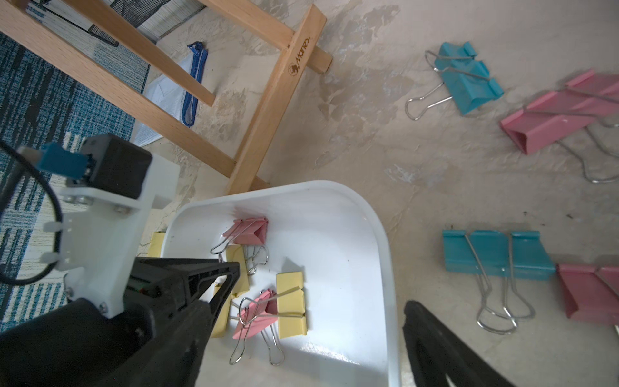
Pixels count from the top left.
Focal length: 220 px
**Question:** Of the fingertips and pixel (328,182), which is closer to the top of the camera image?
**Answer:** Pixel (328,182).

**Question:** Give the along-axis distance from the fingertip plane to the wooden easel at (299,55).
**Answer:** About 0.178 m.

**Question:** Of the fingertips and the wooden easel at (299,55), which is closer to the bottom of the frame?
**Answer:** The fingertips.

